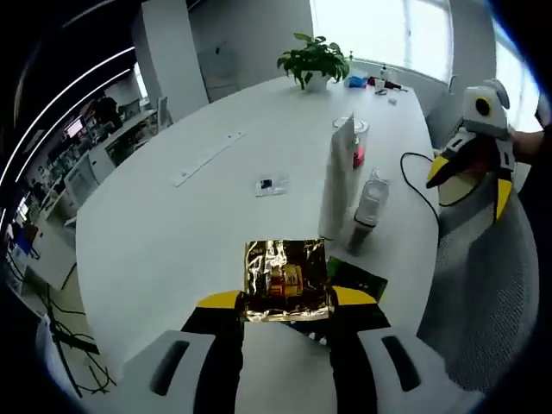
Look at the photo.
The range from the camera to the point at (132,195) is 43.8 cm.
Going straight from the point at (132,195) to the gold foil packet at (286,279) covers 57.6 cm.
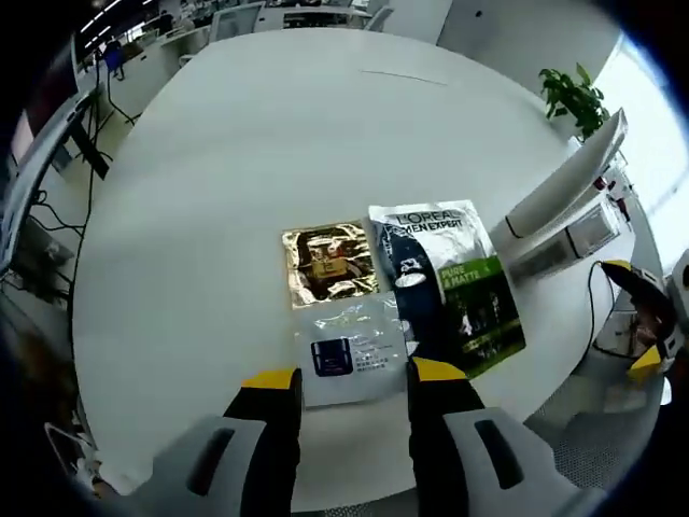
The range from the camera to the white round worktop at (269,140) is 21.4 cm.
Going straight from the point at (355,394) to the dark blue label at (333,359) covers 3.0 cm.
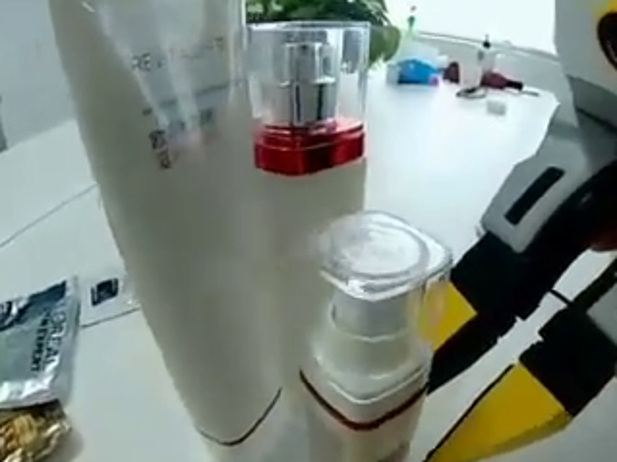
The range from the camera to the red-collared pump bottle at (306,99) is 12.7 cm.
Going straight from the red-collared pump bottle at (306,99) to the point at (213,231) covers 5.3 cm.
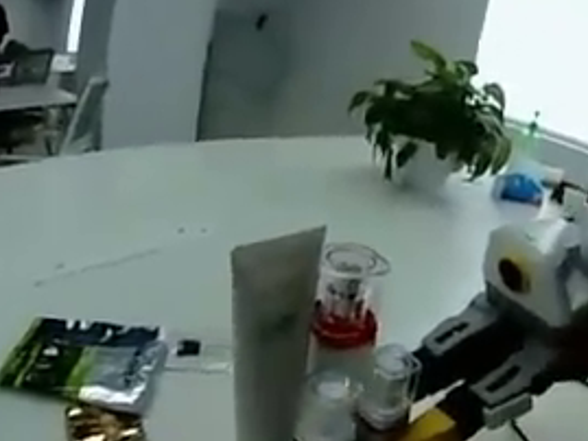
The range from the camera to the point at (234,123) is 387.0 cm.
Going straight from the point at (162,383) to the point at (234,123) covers 364.5 cm.
